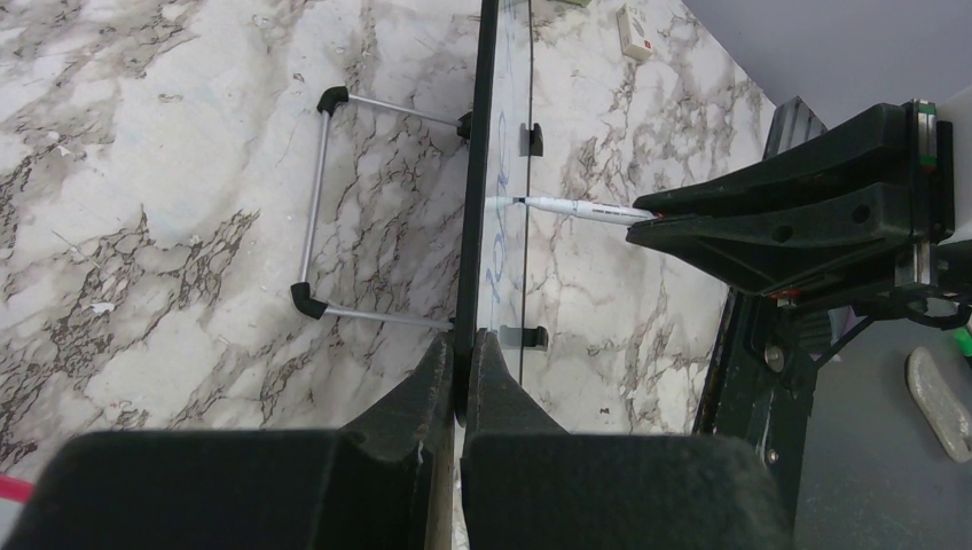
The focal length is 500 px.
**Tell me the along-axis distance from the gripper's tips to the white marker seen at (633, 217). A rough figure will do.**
Around 12 cm

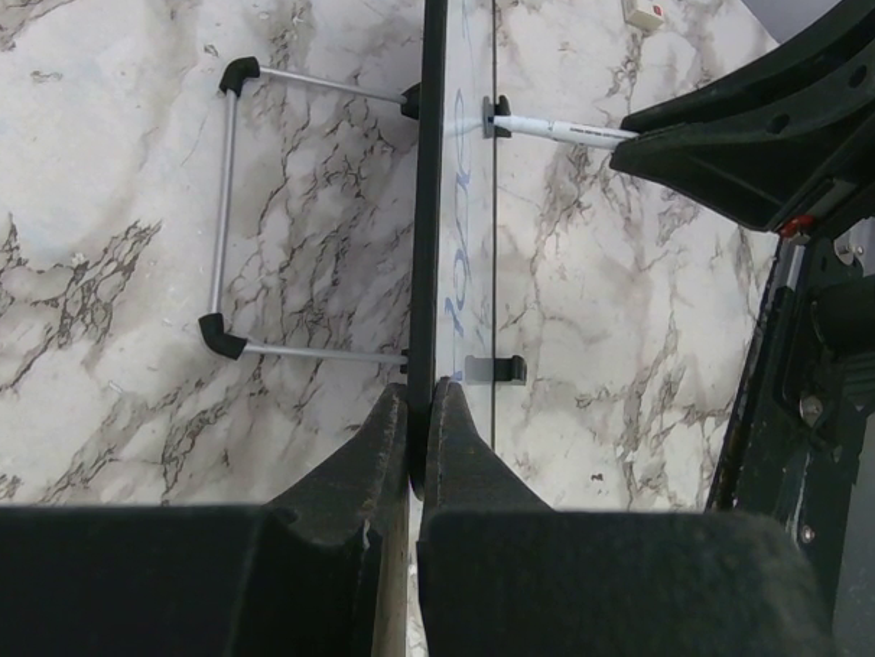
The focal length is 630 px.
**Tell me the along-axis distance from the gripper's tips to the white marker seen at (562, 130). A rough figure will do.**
Around 18 cm

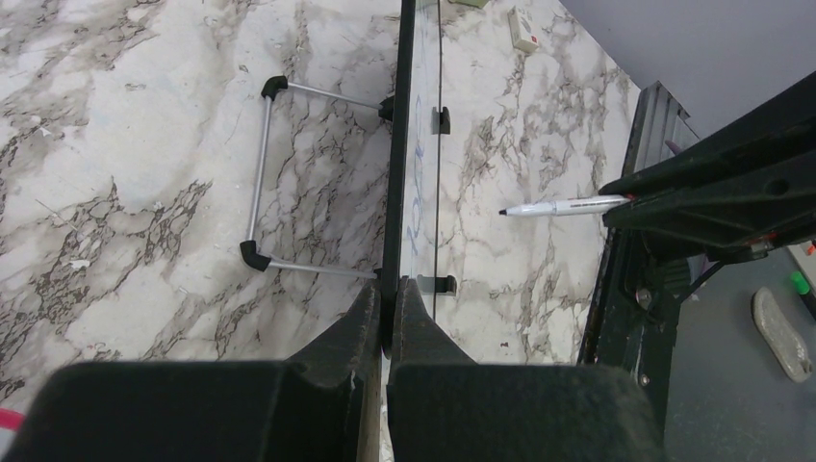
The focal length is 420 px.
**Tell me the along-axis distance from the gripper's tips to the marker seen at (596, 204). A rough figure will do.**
Around 9 cm

